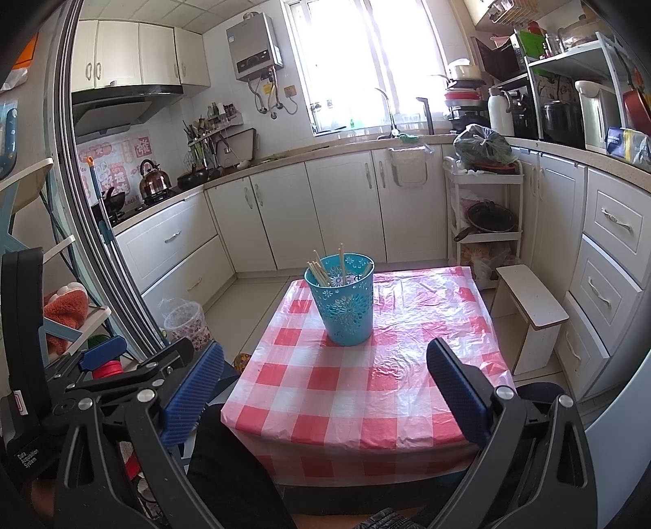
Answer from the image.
true distance the surface at <494, 238> to the blue perforated plastic cup @ <342, 299> - 0.951 m
the rolling cart @ <487, 180> depth value - 0.848 m
the red-and-white checked cloth @ <366, 366> z distance from camera - 0.448 m
the blue perforated plastic cup @ <342, 299> or the white stool @ <529, 309> farther away - the white stool
